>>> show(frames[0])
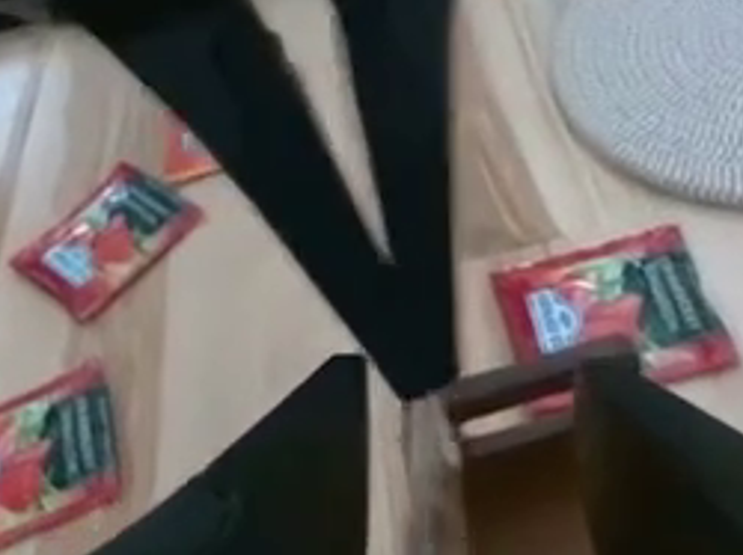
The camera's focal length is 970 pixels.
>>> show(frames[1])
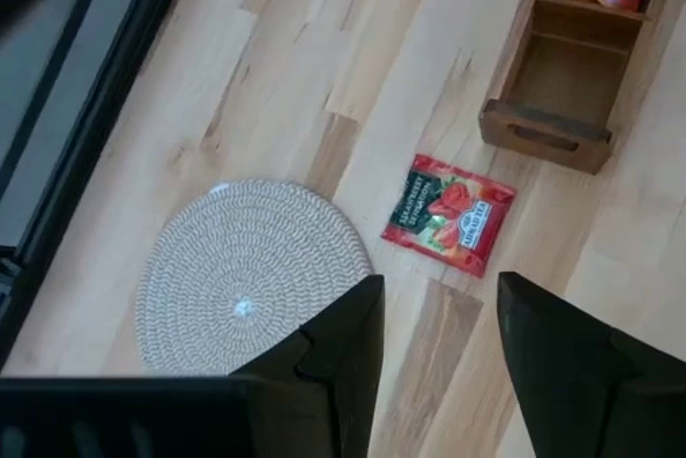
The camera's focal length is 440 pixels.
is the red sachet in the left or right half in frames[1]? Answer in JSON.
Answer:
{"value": "right"}
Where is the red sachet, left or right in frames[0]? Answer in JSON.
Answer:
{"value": "left"}
